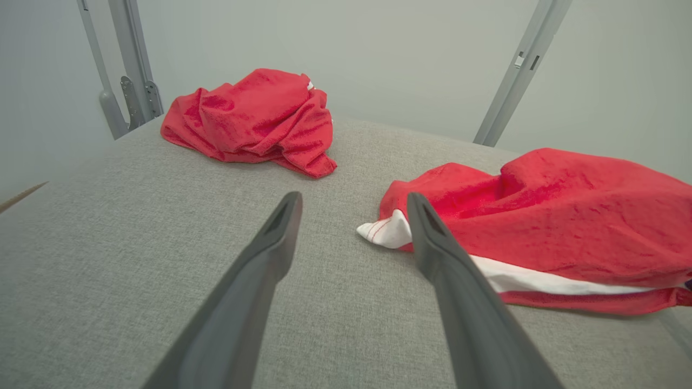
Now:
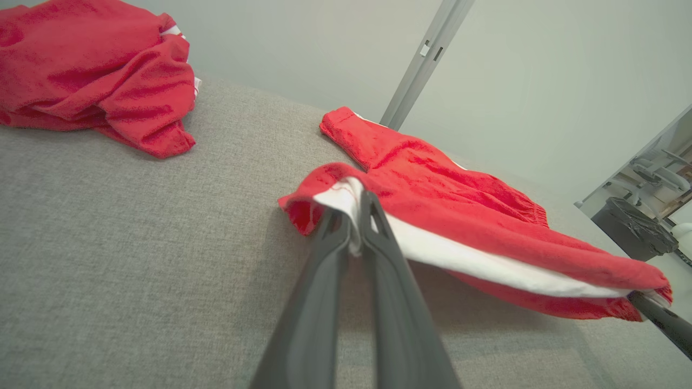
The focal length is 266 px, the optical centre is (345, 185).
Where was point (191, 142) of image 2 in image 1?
[334, 166]
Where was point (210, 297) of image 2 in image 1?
[365, 274]
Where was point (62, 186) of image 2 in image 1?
[262, 198]
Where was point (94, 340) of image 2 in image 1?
[299, 294]
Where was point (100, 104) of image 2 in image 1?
[280, 143]
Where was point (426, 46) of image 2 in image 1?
[520, 57]
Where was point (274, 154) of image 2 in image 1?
[391, 172]
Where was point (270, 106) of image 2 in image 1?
[379, 133]
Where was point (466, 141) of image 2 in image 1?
[579, 149]
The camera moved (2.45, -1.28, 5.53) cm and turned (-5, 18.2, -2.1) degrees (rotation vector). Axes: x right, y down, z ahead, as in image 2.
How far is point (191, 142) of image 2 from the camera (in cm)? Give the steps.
In image 1: (334, 166)
Lens distortion: small
Without the rotation = (334, 166) rotated by (5, -18.2, 2.1) degrees = (246, 138)
Parallax in x = 246 - 191 = 55 px
Pixels from centre = 246 - 345 = -99 px
Depth = (focal length × move right - pixels from centre × move ahead) / parallax = (266 × 2.45 - (-99) × 5.53) / 55 = (651.7 - (-547.47)) / 55 = 1199.17 / 55 = 21.8 cm
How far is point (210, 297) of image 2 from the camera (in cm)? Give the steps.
In image 1: (365, 274)
Lens distortion: small
Without the rotation = (365, 274) rotated by (5, -18.2, 2.1) degrees = (277, 250)
Parallax in x = 277 - 210 = 67 px
Pixels from centre = 277 - 345 = -68 px
Depth = (focal length × move right - pixels from centre × move ahead) / parallax = (266 × 2.45 - (-68) × 5.53) / 67 = (651.7 - (-376.04)) / 67 = 1027.74 / 67 = 15.3 cm
